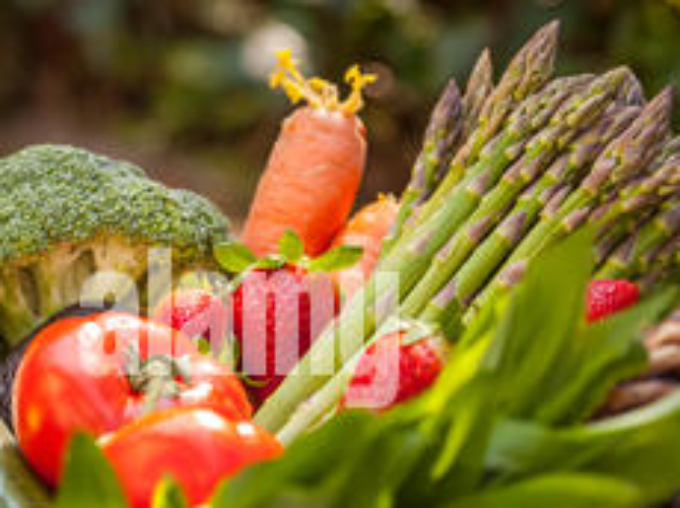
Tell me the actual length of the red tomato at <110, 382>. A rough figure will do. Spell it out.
three inches
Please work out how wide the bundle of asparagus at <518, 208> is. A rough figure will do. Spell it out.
three inches
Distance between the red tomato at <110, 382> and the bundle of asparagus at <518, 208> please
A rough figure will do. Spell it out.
six inches
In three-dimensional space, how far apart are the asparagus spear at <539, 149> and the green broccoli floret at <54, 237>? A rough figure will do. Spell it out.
seven inches
